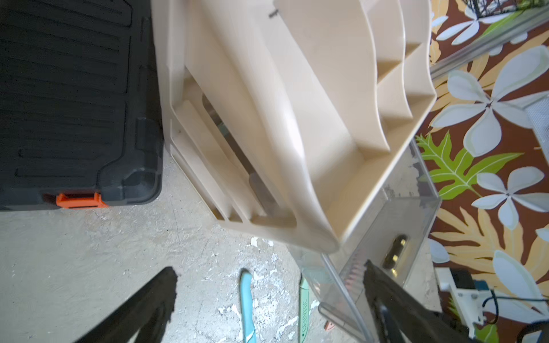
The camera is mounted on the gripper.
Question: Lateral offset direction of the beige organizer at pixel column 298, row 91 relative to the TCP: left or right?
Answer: right

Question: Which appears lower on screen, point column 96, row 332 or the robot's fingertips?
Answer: point column 96, row 332

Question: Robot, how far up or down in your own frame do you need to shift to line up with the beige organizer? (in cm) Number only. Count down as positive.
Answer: -7.2

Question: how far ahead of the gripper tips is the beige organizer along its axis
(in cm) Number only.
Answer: 8.9

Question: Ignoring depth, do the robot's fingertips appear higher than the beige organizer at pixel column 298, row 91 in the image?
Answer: no

